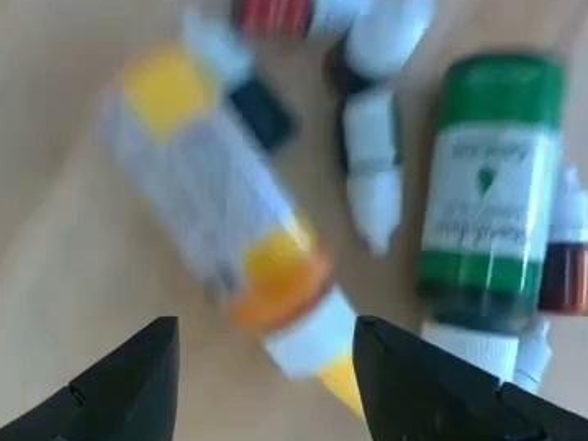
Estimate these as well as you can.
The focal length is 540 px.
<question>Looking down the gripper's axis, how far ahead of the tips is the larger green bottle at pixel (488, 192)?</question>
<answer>5 cm</answer>
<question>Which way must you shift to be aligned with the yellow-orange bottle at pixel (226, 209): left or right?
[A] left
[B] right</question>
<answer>A</answer>
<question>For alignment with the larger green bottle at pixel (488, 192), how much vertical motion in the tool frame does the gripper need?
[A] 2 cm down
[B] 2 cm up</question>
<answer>B</answer>
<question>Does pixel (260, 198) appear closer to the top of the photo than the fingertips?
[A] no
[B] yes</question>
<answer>B</answer>
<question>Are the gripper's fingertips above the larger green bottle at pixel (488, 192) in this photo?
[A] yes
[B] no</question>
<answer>B</answer>
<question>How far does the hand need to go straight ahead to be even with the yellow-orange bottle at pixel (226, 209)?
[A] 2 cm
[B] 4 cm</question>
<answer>B</answer>
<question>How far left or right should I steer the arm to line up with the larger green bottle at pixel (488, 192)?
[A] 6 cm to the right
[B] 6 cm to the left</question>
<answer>A</answer>
